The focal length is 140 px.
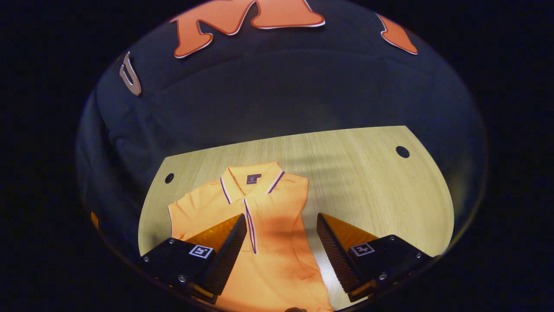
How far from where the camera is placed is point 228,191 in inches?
13.38

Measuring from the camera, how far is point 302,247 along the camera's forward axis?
214 mm

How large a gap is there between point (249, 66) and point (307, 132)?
11.67 inches

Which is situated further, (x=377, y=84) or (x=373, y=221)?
(x=377, y=84)

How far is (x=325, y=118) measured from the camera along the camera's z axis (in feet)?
1.287

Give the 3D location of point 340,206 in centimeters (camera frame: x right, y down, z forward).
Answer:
(13.5, 11.6, 26.3)

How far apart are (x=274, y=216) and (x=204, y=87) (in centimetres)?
40.3

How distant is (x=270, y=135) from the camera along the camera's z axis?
1.521 ft

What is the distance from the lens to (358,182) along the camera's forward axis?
29.6 cm

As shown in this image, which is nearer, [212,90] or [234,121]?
[212,90]

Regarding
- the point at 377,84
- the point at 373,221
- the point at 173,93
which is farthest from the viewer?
the point at 173,93

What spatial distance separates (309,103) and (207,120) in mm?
316

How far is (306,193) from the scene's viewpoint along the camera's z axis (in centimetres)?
30.2

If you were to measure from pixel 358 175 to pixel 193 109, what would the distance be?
1.695ft

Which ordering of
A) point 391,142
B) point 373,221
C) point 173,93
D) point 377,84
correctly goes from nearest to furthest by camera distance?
point 373,221 → point 377,84 → point 173,93 → point 391,142

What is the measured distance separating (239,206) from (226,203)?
1.53 inches

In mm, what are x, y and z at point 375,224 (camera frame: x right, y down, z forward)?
(206, 153, 207)

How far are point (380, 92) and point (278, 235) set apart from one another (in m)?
0.496

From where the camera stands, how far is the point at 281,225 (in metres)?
0.258

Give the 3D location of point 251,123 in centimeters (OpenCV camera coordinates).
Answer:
(-8.1, -12.7, 41.5)

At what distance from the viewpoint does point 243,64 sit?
0.242m

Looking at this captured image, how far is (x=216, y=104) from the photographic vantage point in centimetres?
34.0

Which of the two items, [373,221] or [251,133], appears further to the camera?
[251,133]
